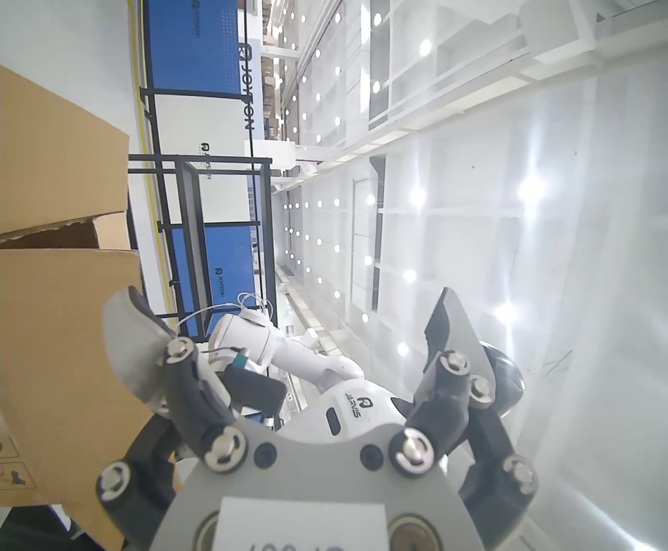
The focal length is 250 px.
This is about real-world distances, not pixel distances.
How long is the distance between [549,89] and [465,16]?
1.627 metres

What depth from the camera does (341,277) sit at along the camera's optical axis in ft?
21.688

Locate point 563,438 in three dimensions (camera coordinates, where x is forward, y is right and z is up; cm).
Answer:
(234.0, 251.4, -162.4)

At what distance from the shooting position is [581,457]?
2.146m

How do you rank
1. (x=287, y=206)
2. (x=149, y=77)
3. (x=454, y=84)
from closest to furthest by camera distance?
(x=149, y=77) < (x=454, y=84) < (x=287, y=206)

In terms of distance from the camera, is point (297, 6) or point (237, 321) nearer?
point (237, 321)

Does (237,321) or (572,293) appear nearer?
(237,321)

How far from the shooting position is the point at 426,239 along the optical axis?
4.550 metres

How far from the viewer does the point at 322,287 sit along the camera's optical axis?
23.993 feet

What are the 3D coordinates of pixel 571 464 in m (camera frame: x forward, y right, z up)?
(2.230, 2.535, -1.849)

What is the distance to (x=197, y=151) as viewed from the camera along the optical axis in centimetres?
274.2

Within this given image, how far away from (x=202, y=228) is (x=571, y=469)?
394.3cm

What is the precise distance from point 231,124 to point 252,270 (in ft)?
5.582

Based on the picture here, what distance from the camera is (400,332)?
509.5 cm

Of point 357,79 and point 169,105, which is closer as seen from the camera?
point 169,105

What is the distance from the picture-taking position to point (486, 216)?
3.559m

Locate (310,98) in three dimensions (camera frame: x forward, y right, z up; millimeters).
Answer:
(5782, -205, 4283)

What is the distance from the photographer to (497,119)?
333.8 centimetres

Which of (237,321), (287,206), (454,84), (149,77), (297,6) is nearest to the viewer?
(237,321)

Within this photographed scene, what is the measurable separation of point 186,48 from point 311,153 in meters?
3.264

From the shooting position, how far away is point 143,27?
2258mm

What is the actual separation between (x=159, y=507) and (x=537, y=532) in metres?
4.562

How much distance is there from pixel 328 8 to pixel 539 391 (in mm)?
6495
